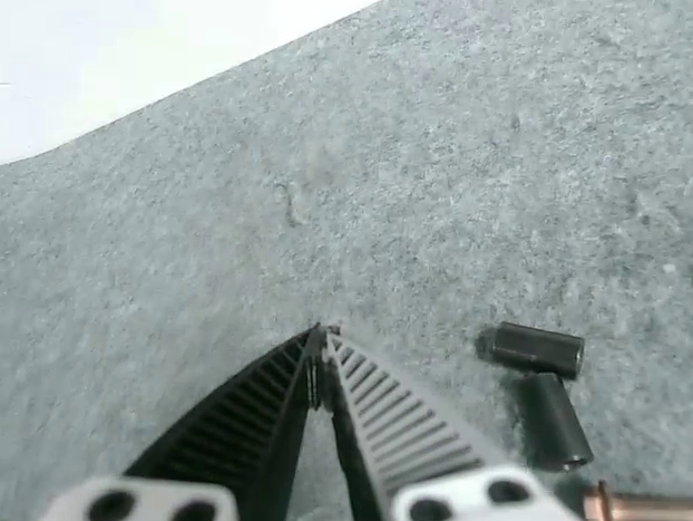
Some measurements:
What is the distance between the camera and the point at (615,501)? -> The point at (615,501) sits about 17 centimeters away.
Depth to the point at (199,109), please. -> It's roughly 44 centimeters from the lens.
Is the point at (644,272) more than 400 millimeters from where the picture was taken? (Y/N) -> N
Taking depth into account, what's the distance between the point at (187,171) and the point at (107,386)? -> Estimated: 17 centimeters.
